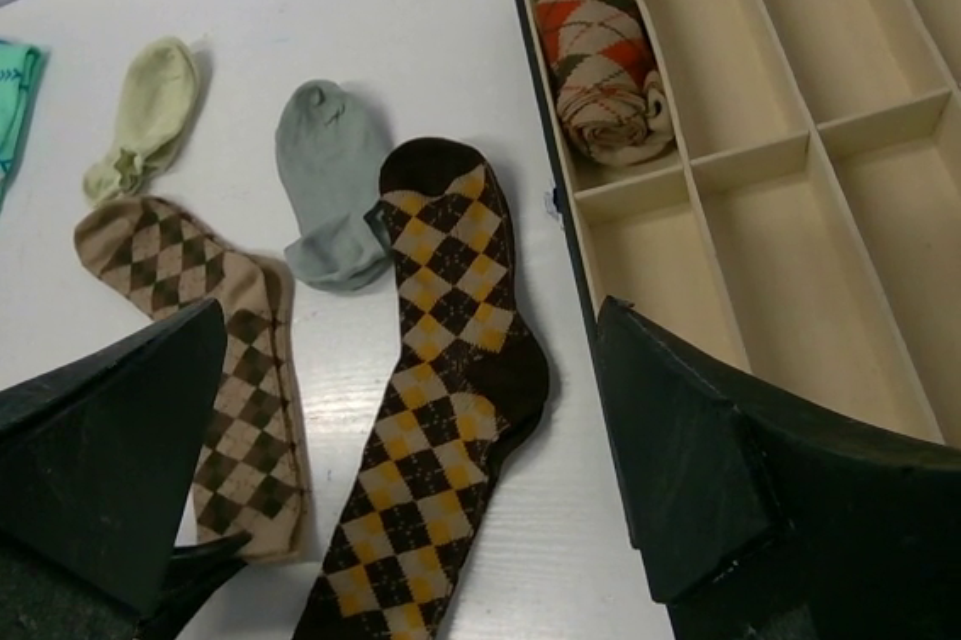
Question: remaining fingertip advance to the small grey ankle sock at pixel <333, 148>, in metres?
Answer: ~0.269 m

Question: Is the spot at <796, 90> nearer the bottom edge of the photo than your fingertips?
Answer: no

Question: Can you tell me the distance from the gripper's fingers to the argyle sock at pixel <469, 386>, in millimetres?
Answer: ~234 mm

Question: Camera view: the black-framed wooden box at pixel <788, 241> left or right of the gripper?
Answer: right

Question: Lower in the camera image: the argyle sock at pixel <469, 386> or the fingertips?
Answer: the argyle sock at pixel <469, 386>

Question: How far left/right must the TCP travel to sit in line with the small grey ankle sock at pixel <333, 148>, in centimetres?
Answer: left: 6.7 cm

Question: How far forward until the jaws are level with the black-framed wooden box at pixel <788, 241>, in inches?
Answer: ~5.4 in

